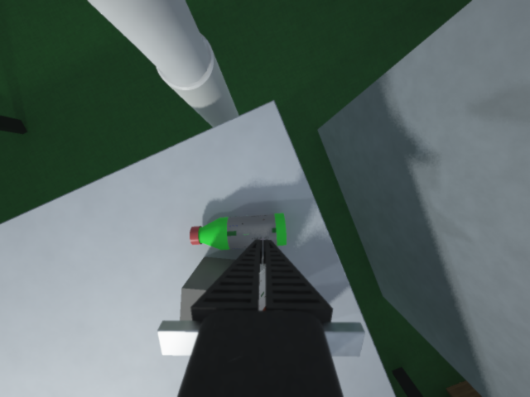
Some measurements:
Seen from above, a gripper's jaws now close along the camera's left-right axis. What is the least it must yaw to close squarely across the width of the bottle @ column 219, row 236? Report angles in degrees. 90 deg
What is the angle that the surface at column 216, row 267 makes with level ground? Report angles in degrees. 90 deg
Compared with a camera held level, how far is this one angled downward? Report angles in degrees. 83 deg
